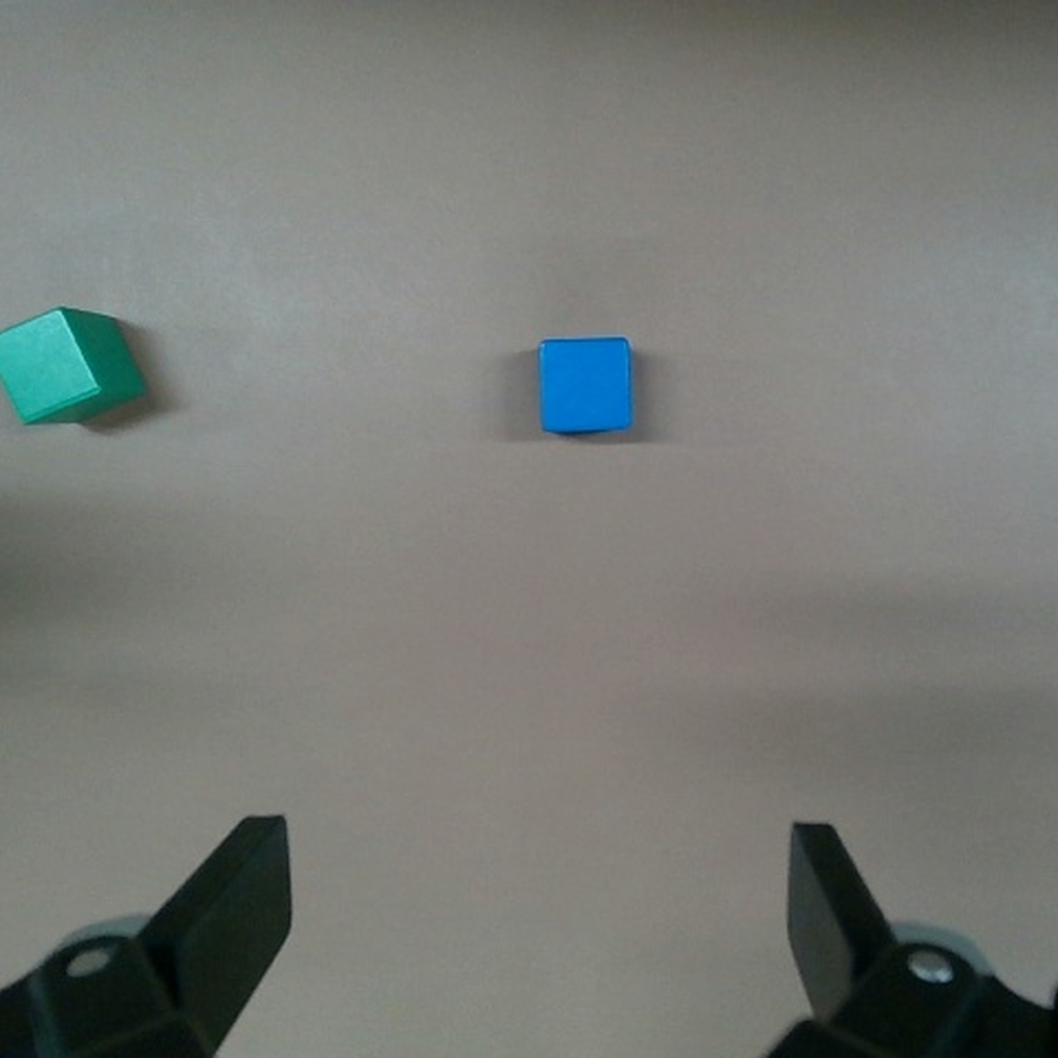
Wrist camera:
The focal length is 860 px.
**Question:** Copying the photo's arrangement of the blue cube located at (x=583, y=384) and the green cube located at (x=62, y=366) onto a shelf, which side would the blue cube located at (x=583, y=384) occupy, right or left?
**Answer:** right

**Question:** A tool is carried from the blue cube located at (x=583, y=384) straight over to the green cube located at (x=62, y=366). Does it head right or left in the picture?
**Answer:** left

